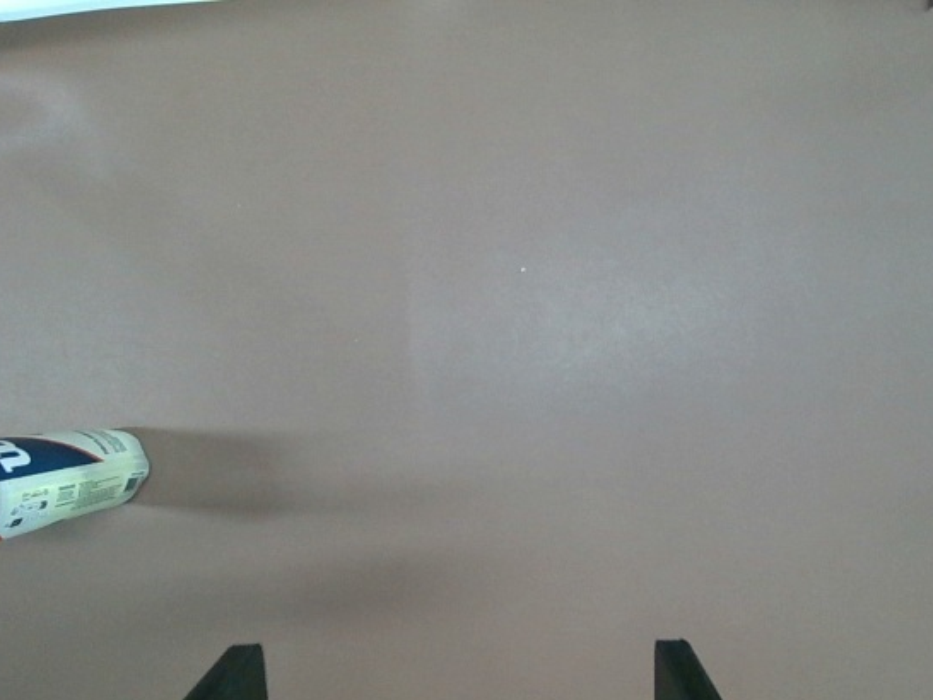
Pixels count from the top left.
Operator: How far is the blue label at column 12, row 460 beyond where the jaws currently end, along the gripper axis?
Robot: 0.298 m
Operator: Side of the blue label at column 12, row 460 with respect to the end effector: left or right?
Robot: left
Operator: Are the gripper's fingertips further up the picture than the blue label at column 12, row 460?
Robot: no
